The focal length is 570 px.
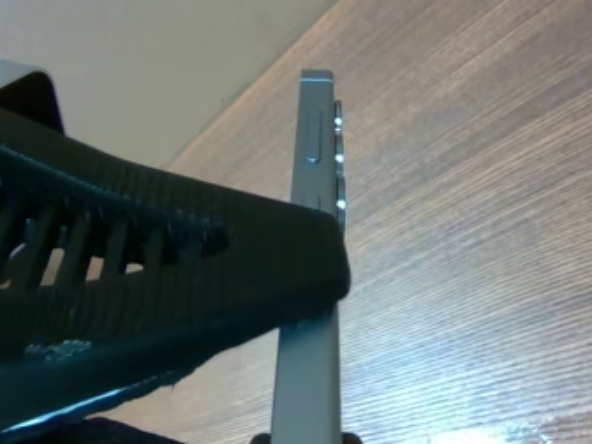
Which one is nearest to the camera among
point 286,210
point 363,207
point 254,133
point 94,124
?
point 286,210

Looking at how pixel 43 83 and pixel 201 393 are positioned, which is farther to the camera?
pixel 201 393

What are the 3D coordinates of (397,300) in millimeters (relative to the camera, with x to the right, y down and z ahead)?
(56, 43, 310)

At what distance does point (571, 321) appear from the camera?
0.227 m

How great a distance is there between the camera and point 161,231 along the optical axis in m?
0.076

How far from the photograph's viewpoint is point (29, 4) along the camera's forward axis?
511 millimetres

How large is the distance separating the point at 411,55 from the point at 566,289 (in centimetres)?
21.0

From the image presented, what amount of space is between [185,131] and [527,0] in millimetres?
411

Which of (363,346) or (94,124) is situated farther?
(94,124)

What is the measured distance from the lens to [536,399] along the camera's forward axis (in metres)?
0.225

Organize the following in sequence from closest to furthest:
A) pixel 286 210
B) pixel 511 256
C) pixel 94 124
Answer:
pixel 286 210 < pixel 511 256 < pixel 94 124

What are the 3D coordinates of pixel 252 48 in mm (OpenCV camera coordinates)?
(-40, -162, 546)

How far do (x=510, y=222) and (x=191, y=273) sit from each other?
0.234m

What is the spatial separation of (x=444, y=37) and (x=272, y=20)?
0.203 m

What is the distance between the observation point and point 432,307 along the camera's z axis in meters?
0.289

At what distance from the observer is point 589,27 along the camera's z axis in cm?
27.7

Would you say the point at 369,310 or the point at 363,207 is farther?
the point at 363,207

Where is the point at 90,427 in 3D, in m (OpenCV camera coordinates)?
(-0.048, 0.048, 0.132)

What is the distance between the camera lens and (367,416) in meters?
0.295

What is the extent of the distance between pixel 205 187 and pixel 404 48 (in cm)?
34.8

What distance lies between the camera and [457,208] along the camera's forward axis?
0.302 meters

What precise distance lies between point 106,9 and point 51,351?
1.706ft

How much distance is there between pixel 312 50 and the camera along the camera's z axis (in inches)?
19.85
